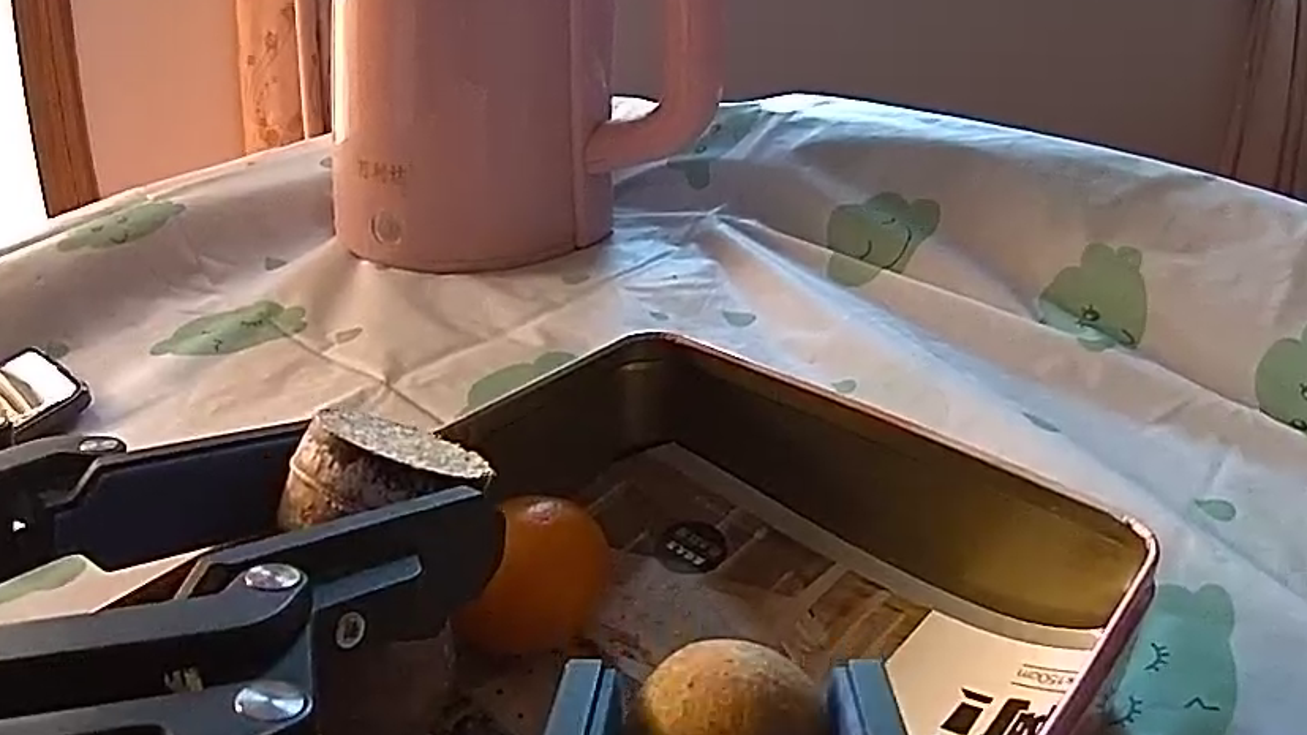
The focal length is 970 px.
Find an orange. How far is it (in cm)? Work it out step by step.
Location: (549, 577)
Endpoints: (507, 655), (571, 504)
Apparent span = √((571 - 507)² + (655 - 504)²) = 164 px
Physical span ≈ 3.7 cm
Distance = focal length · physical span / apparent span = 970 · 3.7 / 164 = 21.9 cm
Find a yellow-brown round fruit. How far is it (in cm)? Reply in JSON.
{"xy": [724, 727], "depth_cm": 10.8}
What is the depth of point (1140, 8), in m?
1.66
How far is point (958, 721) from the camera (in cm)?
19.9
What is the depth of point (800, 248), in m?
0.40
